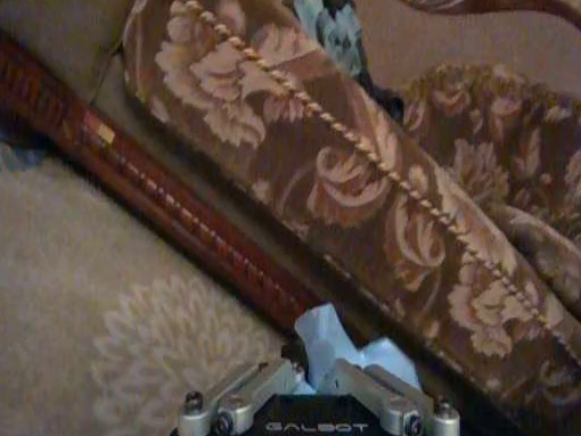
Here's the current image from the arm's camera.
Range to point (17, 342)? No need to be exact. Reply in plain English.
=> Point (17, 342) appears at a camera distance of 0.52 metres.
distance camera point (548, 95)
No need to be exact. Reply in plain English.
=> The scene depth at point (548, 95) is 1.33 metres.
For my depth test, please say which of point (579, 60) and point (168, 295) is the farther object. Reply in plain English.
=> From the camera's viewpoint, the farther of point (579, 60) and point (168, 295) is point (579, 60).
